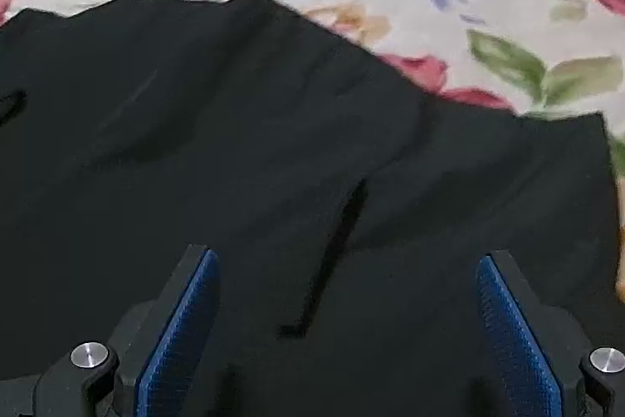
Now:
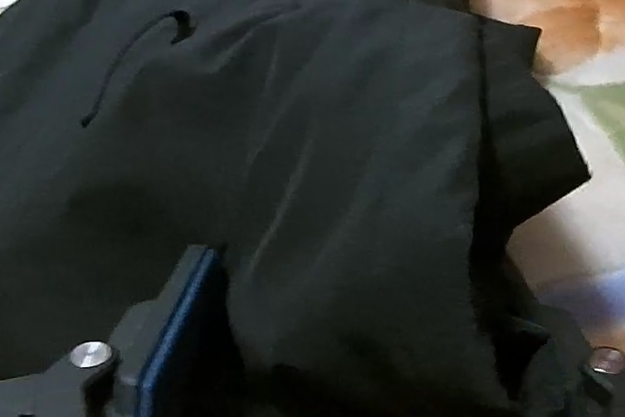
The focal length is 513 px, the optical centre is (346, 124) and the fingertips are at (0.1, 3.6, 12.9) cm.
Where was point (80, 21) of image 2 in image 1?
[206, 90]
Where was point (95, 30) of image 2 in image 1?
[224, 118]
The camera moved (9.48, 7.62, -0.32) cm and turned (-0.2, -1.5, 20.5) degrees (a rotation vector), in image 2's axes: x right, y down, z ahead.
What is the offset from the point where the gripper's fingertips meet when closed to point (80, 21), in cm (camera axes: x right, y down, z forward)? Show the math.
Same point in image 1: (206, 90)
Lens distortion: too large to triangulate
Depth ~ 28.1 cm
Right of the camera ~ -16.4 cm
Down from the camera ~ -6.3 cm
From the fingertips = (right, down, depth) - fingertips = (-16.4, -6.3, 28.1) - (0.1, 3.6, 12.9) = (-16.5, -9.9, 15.2) cm
If I closed now, would that point be between the fingertips? no
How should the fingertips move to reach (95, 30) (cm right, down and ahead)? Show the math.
Same point in image 1: (224, 118)
Lens distortion: too large to triangulate
Depth ~ 26.8 cm
Right of the camera ~ -14.5 cm
Down from the camera ~ -5.4 cm
From the fingertips = (right, down, depth) - fingertips = (-14.5, -5.4, 26.8) - (0.1, 3.6, 12.9) = (-14.6, -9.0, 13.9) cm
If I closed now, would that point be between the fingertips? no
